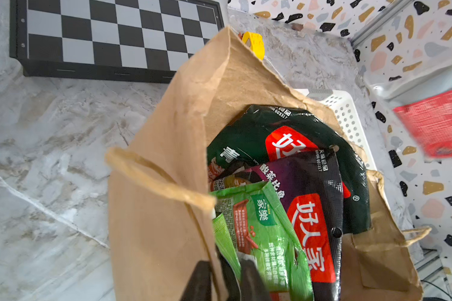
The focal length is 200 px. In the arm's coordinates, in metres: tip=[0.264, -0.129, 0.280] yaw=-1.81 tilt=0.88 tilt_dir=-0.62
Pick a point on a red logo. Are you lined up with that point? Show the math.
Red logo: at (305, 208)
Where the gripper would land if lowered straight down: (228, 269)
Error right in the image ~ 0.112 m
Error up in the image ~ 0.035 m
Image right, in the arm's axes = (cos(yaw), sin(yaw)) = (cos(-1.81), sin(-1.81)) = (-0.237, -0.972)
Image up, in the arm's axes = (-sin(yaw), cos(yaw)) = (0.972, -0.237)
Move = error right * image right + error up * image up = 0.112 * (-0.237, -0.972) + 0.035 * (0.972, -0.237) = (0.007, -0.117) m
New position = tip + move = (0.264, -0.129) + (0.007, -0.117) = (0.271, -0.246) m
Distance to move = sqrt(0.007**2 + (-0.117)**2) = 0.117 m
Lined up (within 0.02 m)? 0.117 >= 0.02, so no
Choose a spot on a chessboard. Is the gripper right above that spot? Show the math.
Chessboard: at (98, 26)
Where the gripper would land if lowered straight down: (228, 269)
Error right in the image ~ -0.136 m
Error up in the image ~ 0.315 m
Image right, in the arm's axes = (cos(yaw), sin(yaw)) = (cos(-1.81), sin(-1.81)) = (-0.237, -0.972)
Image up, in the arm's axes = (-sin(yaw), cos(yaw)) = (0.972, -0.237)
Move = error right * image right + error up * image up = -0.136 * (-0.237, -0.972) + 0.315 * (0.972, -0.237) = (0.338, 0.058) m
New position = tip + move = (0.264, -0.129) + (0.338, 0.058) = (0.602, -0.071) m
Distance to move = sqrt(0.338**2 + 0.058**2) = 0.343 m
Lined up (within 0.02 m)? 0.343 >= 0.02, so no
